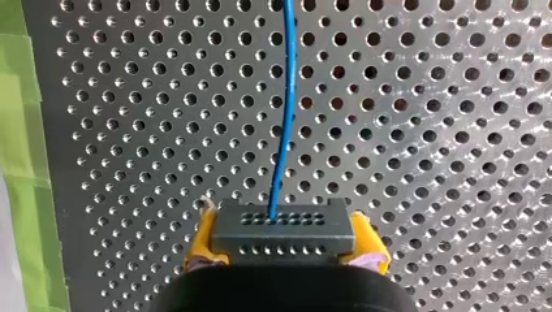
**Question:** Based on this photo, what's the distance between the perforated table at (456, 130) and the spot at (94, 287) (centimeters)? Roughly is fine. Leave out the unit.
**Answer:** 31

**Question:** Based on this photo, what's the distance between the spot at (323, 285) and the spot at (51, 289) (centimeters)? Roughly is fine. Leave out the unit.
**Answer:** 35

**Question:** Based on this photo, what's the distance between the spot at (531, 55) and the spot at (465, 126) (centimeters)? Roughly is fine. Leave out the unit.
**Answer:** 5

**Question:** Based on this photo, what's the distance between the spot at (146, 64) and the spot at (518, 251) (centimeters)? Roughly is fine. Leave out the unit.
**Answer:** 29

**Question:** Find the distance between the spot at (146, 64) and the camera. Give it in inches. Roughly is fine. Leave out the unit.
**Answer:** 11

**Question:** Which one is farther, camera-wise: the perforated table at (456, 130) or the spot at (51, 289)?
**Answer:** spot at (51, 289)

